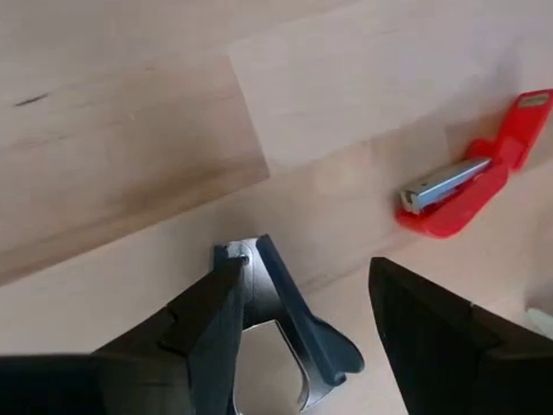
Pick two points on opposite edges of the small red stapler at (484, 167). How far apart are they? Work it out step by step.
True size ≈ 6.4 cm
Edge pixels: (408, 228), (546, 118)
Size in the image = √((546 − 408)² + (228 − 118)²) = 176 px
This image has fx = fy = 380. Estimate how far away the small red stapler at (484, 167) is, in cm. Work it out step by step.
Depth = focal length × true size ÷ size in the image = 380 × 6.4 ÷ 176 = 13.8 cm
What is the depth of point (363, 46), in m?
0.126
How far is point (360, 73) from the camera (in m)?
0.127
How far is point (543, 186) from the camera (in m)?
0.161
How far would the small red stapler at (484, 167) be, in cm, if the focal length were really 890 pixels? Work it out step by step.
Depth = focal length × true size ÷ size in the image = 890 × 6.4 ÷ 176 = 32.4 cm
